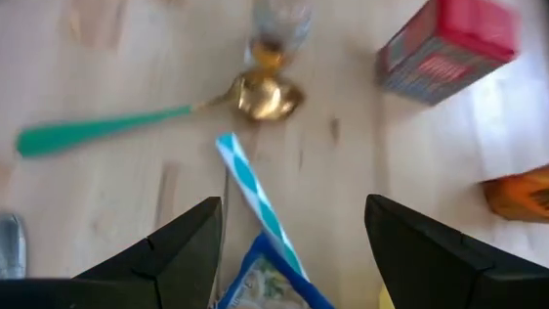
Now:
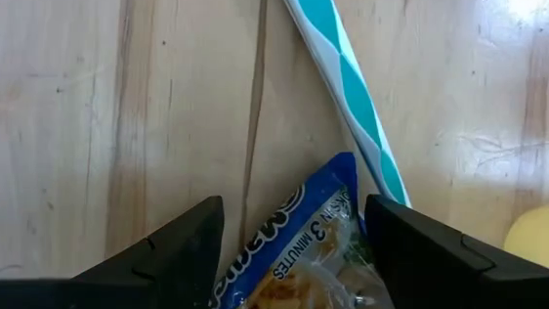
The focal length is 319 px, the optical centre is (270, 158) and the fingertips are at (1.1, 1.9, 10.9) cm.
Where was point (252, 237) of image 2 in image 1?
[219, 293]
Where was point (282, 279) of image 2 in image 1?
out of view
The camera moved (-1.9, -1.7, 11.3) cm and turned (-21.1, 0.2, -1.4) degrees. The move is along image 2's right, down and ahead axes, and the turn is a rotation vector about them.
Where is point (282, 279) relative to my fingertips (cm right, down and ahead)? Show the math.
In image 1: out of view, so can't triangulate
Depth ≈ 9.3 cm
Right of the camera = (x − centre x) × depth / focal length = (282 − 270) × 9.3 / 319 = 0.3 cm
Down from the camera = (y − centre y) × depth / focal length = (279 − 158) × 9.3 / 319 = 3.5 cm
Offset = (right, down, depth) − fingertips = (0.3, 3.5, 9.3) − (1.1, 1.9, 10.9) = (-0.8, 1.6, -1.6) cm
Between the fingers? yes
